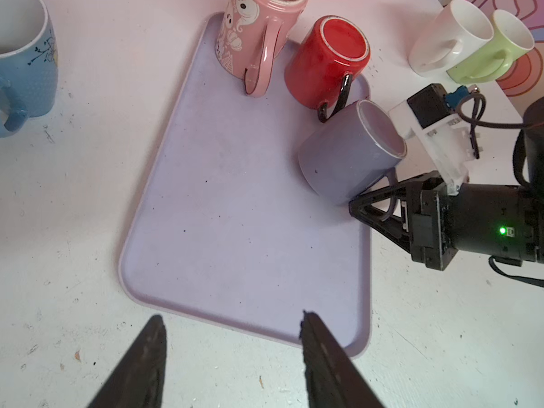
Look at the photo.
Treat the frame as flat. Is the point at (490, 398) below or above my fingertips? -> Below
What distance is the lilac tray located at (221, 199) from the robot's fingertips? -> 25.0 cm
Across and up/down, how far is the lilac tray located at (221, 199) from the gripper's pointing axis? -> Left: 1.2 cm / down: 10.3 cm
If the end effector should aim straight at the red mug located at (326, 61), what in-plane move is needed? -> Right: 11.8 cm / up: 2.0 cm
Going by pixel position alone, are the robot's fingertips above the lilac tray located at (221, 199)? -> No
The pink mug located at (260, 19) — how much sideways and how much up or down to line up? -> Right: 3.4 cm / up: 6.6 cm
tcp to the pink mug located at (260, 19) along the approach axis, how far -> 31.0 cm
